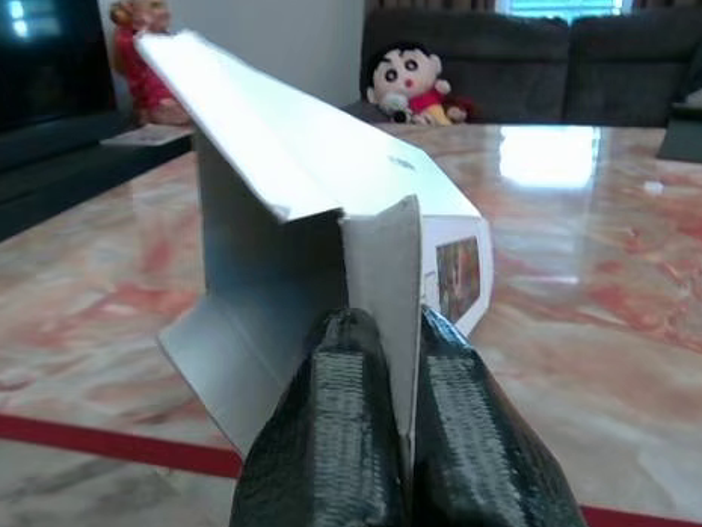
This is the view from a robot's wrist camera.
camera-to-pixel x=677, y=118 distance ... 80.9cm
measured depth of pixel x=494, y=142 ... 89.9cm
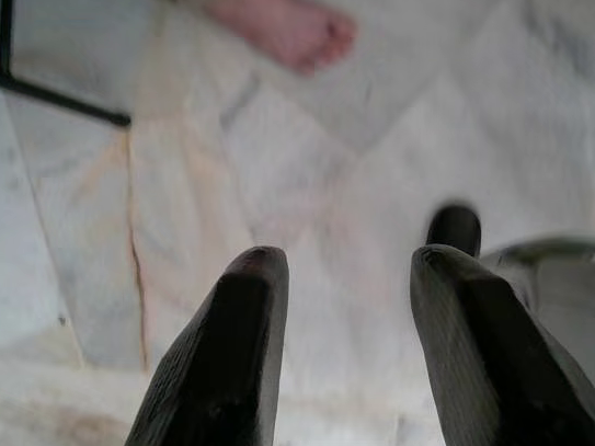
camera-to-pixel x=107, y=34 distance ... 72.3cm
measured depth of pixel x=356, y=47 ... 62.5cm
